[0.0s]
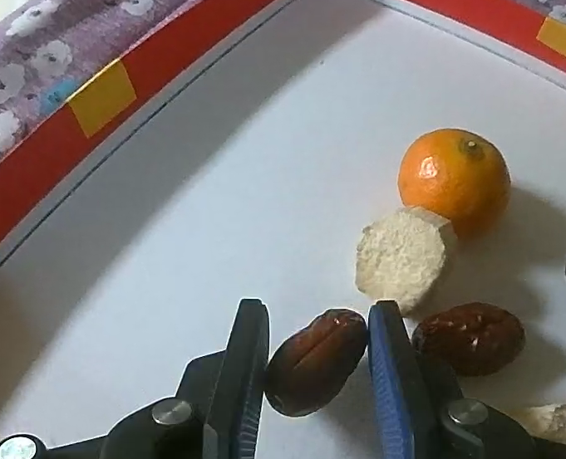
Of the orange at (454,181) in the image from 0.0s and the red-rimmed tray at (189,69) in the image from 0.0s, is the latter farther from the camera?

Yes.

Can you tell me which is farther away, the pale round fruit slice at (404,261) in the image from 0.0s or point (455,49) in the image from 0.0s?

My answer is point (455,49) in the image from 0.0s.

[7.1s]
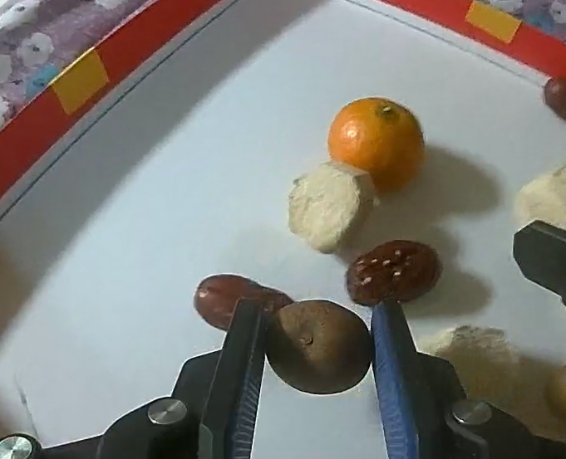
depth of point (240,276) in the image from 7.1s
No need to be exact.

The depth is 153 millimetres.

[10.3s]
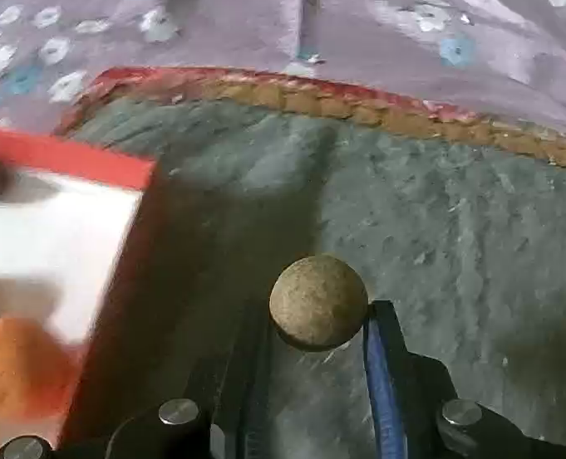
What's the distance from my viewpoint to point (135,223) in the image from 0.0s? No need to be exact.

Estimated at 159 millimetres.

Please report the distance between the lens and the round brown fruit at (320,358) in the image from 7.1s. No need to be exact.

Roughly 115 millimetres.

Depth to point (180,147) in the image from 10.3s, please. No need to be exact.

I'd say 216 millimetres.

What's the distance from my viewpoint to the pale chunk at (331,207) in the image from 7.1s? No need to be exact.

It's about 155 millimetres away.

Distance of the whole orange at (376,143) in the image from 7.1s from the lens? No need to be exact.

The depth is 163 millimetres.

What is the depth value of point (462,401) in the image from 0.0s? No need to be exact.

I'd estimate 82 millimetres.

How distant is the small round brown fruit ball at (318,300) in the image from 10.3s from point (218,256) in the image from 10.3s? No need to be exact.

Looks like 89 millimetres.

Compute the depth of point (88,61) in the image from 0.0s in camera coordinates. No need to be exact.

Somewhere near 201 millimetres.

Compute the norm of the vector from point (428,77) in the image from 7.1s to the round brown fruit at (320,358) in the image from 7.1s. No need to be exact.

153 millimetres

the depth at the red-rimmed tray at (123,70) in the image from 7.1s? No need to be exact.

The depth is 204 millimetres.

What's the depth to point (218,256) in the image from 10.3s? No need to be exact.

192 millimetres.

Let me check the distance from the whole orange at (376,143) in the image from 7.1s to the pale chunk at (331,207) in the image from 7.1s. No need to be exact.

28 millimetres or so.

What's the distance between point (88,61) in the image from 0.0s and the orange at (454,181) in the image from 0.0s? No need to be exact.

Around 158 millimetres, point to point.

